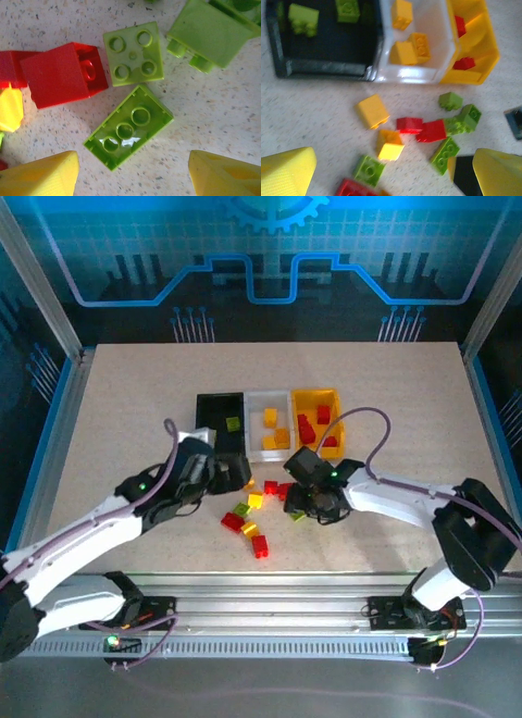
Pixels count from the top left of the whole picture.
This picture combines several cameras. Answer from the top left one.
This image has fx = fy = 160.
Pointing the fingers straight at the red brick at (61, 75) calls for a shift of 4.1 cm to the left and 4.4 cm up.
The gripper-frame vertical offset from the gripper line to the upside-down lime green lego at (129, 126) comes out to 0.6 cm up.
